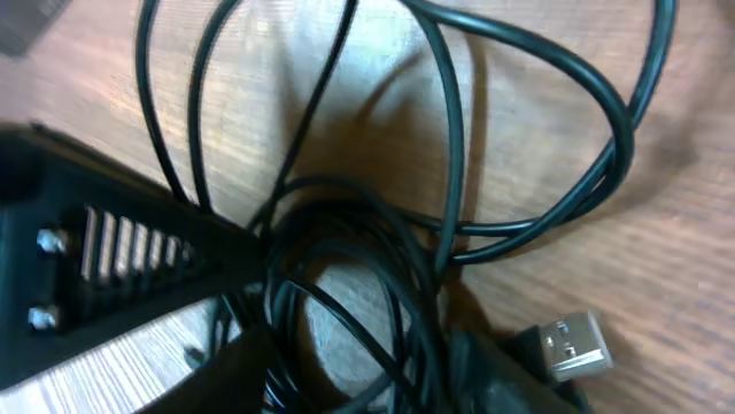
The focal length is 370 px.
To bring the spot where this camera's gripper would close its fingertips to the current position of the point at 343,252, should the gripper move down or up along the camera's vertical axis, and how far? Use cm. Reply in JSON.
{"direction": "up", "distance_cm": 1.9}

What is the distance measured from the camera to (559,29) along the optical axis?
0.10 m

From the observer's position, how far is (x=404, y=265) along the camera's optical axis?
110 millimetres

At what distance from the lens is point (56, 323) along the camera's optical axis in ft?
0.32

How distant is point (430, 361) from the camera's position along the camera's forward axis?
9.8 cm

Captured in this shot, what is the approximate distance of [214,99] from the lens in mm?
185

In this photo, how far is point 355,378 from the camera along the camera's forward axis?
127 millimetres

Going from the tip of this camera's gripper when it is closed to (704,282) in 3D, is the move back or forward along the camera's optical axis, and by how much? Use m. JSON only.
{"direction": "back", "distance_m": 0.017}

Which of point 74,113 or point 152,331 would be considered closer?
point 152,331

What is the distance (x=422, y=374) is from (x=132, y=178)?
103mm

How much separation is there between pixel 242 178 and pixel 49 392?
276mm

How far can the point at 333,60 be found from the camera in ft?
0.46

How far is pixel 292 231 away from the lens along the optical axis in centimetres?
14.2

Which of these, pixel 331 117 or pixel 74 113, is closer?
pixel 331 117

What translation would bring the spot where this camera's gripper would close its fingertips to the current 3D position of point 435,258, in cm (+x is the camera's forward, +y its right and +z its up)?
(1.4, 2.1, 2.0)

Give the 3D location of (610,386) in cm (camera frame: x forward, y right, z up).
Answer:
(8.6, 5.7, -4.2)

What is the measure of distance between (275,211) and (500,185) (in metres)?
0.09

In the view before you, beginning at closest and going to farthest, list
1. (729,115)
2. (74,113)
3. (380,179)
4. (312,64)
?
1. (729,115)
2. (380,179)
3. (312,64)
4. (74,113)

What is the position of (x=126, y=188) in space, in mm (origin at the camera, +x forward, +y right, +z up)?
(102, -65, 5)

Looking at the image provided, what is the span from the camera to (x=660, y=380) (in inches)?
3.18

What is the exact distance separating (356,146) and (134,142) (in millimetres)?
174

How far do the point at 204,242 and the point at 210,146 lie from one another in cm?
7.7

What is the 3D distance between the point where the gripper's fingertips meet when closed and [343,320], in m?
0.03

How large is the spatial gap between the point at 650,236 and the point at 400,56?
88 millimetres

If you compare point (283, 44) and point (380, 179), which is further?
point (283, 44)

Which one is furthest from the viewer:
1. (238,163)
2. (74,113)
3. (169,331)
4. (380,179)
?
(74,113)

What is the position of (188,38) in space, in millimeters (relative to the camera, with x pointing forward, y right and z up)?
(203, -96, 92)
